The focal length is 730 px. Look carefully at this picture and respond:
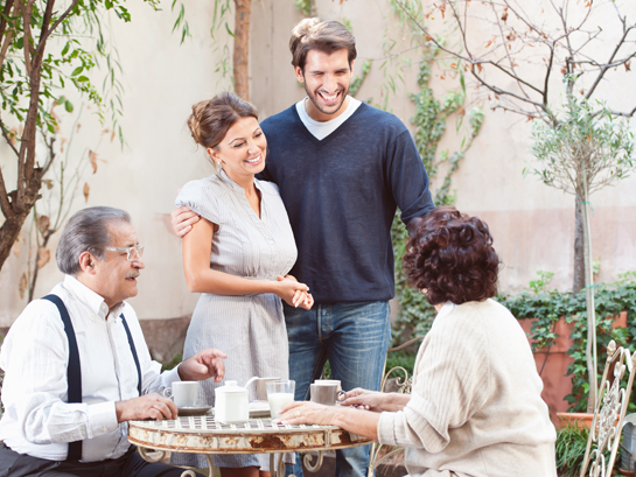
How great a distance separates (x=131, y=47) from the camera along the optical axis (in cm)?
600

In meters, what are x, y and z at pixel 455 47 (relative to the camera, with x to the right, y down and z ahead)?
(1.24, -1.73, 6.64)

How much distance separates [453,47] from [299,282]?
479 cm

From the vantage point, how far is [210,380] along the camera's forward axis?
7.25ft

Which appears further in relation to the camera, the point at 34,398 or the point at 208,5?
the point at 208,5

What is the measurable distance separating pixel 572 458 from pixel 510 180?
105 inches

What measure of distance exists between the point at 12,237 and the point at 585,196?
3.37 metres

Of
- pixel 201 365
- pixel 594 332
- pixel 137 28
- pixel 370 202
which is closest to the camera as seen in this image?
pixel 201 365

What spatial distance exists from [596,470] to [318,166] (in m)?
1.32

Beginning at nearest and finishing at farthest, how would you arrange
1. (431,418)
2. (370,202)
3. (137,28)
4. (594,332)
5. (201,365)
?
(431,418), (201,365), (370,202), (594,332), (137,28)

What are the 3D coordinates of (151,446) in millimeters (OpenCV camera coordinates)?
(-398, 495, 1730)

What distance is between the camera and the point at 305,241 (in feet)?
8.36

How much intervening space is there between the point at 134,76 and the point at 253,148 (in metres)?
4.09

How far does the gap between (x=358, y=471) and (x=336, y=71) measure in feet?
4.38

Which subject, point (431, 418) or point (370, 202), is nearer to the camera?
point (431, 418)

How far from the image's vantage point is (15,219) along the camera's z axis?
321 centimetres

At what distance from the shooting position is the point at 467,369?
1.65 meters

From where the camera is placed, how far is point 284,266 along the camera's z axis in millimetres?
2387

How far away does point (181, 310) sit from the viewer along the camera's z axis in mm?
6616

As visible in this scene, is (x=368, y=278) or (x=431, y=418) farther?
(x=368, y=278)

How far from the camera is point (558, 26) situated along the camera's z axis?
6105 mm

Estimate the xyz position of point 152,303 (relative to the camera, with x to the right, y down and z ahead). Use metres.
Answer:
(-1.43, 0.56, 6.26)

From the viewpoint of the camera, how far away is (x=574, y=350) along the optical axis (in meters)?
5.19
